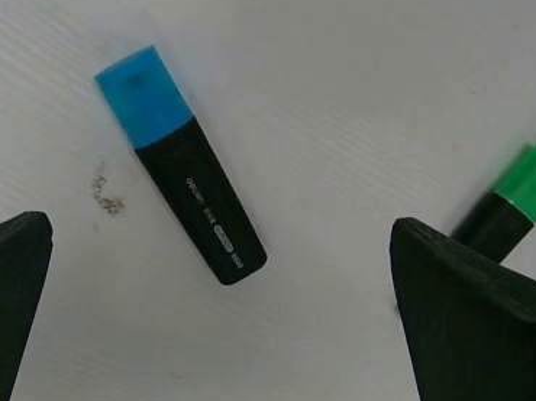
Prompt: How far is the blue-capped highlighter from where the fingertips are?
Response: ~7.6 cm

